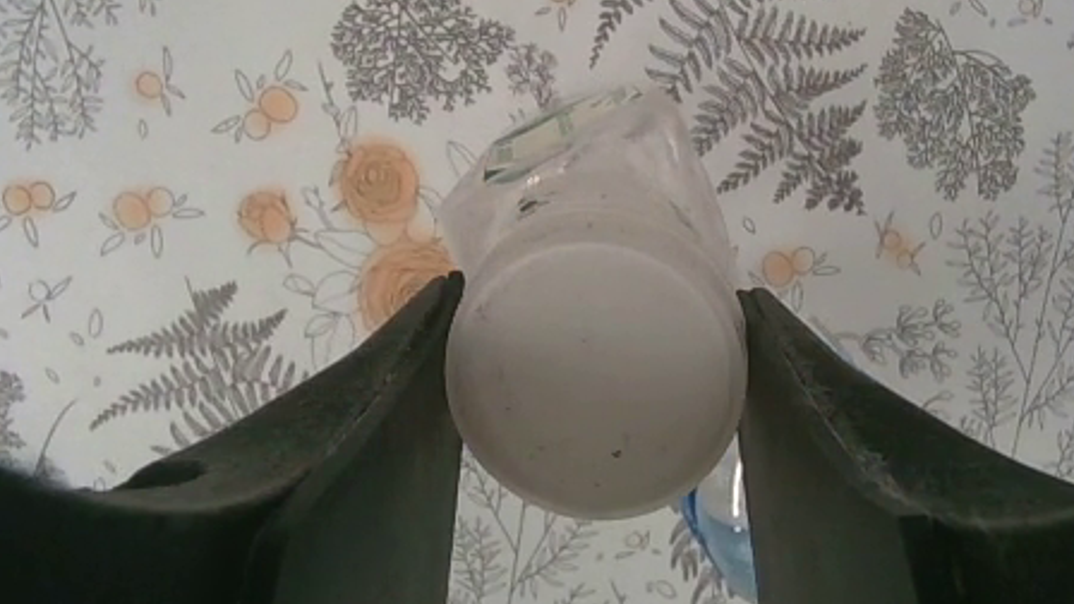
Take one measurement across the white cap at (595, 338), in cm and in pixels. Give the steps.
Physical size: about 4.0 cm
Edges: (595, 212), (595, 516)
Apparent size = 516 - 212 = 304 px
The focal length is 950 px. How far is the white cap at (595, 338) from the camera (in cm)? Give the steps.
Distance = focal length * physical size / apparent size = 950 * 4.0 / 304 = 12.5 cm
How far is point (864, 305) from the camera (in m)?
0.347
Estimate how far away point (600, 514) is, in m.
0.125
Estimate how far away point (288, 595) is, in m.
0.064
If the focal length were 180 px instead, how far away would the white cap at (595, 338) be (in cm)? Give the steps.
Distance = focal length * physical size / apparent size = 180 * 4.0 / 304 = 2.4 cm
